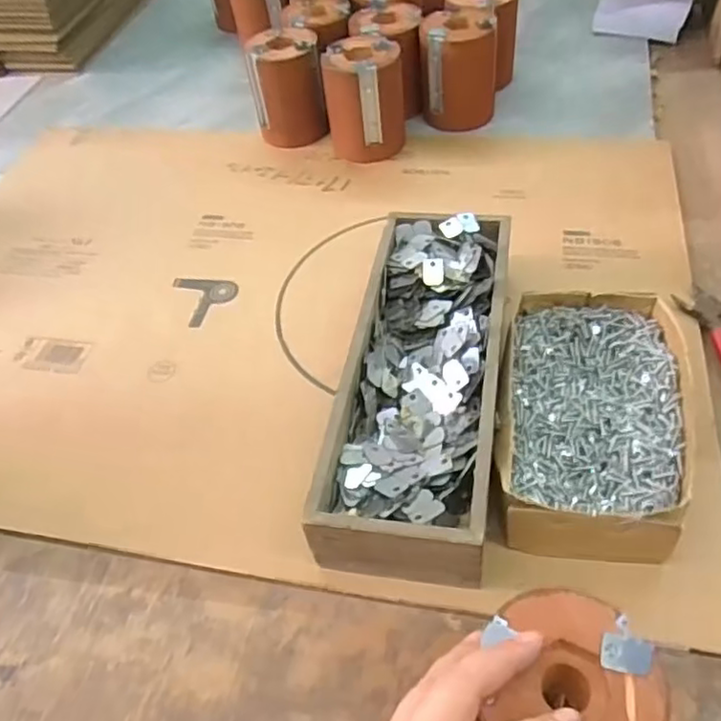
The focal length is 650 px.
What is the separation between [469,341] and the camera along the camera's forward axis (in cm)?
43.8

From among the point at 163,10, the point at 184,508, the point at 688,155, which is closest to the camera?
the point at 184,508

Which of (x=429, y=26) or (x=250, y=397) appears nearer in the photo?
(x=250, y=397)

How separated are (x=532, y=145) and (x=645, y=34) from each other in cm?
25.3

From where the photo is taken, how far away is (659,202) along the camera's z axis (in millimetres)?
592

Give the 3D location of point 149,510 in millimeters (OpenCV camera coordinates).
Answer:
(-142, 101, 438)

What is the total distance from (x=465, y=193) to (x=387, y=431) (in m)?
0.304

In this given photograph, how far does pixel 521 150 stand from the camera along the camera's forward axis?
0.669m

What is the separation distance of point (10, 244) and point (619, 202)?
0.594 m

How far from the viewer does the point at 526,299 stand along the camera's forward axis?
18.55 inches

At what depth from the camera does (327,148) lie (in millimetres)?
704

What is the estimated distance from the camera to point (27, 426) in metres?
0.489

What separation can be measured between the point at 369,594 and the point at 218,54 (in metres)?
0.752

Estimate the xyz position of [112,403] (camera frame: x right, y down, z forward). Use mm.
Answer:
(-192, 33, 503)

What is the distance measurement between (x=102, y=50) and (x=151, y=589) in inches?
31.21

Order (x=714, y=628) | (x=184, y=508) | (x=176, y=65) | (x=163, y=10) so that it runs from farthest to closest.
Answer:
(x=163, y=10), (x=176, y=65), (x=184, y=508), (x=714, y=628)

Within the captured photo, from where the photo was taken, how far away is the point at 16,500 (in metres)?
0.451

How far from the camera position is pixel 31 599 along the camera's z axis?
0.425 metres

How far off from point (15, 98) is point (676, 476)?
0.906m

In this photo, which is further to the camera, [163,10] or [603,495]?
[163,10]

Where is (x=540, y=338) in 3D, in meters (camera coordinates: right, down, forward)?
(0.128, -0.015, 0.461)

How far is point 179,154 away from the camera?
0.735 metres

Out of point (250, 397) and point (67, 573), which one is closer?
point (67, 573)
